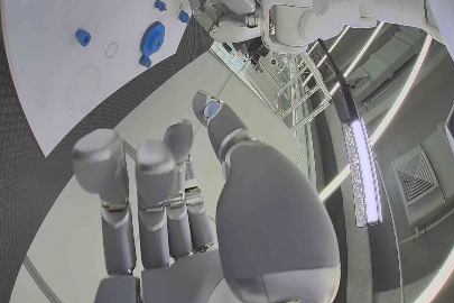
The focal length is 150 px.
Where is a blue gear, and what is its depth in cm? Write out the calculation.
Location: (151, 40)
Endpoints: (141, 63), (160, 23)
Size in the image = √((160 - 141)² + (63 - 23)²) = 44 px
Physical size ≈ 7.7 cm
Distance = focal length · physical size / size in the image = 150 · 7.7 / 44 = 26.2 cm
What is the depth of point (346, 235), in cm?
166.1
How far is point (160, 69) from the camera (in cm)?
41.3
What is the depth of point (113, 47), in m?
0.180
